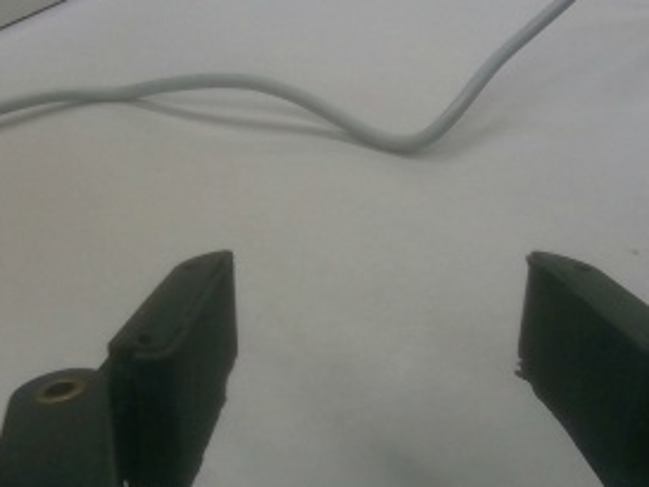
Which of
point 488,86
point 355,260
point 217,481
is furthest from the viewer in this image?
point 488,86

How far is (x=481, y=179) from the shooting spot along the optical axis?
0.717ft

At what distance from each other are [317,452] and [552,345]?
0.081 m

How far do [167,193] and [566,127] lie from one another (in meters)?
0.185

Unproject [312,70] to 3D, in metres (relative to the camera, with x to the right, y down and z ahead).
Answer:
(-0.006, -0.096, 0.287)

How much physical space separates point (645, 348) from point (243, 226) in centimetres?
15.9

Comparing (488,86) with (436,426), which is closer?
(436,426)

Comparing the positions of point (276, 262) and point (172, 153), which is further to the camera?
point (172, 153)

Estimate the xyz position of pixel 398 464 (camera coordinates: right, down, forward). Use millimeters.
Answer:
(20, 61, 140)

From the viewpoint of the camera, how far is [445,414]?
0.490 feet

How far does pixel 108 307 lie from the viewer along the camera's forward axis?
0.183 m

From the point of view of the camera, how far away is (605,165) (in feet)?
0.724

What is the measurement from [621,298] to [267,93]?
222 mm

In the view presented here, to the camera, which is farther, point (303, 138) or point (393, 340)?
point (303, 138)

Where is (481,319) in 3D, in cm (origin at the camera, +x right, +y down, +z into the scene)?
(5.2, 2.5, 17.1)

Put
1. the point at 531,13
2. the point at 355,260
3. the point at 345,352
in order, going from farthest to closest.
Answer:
the point at 531,13, the point at 355,260, the point at 345,352

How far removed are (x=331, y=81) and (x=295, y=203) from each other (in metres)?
0.095

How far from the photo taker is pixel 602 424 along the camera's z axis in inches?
2.96

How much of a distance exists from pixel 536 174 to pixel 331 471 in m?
0.150

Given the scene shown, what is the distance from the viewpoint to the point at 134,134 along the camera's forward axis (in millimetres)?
254

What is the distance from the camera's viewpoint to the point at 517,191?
0.213 metres

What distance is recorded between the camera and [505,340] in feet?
0.541

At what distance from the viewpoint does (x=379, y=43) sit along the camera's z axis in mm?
304
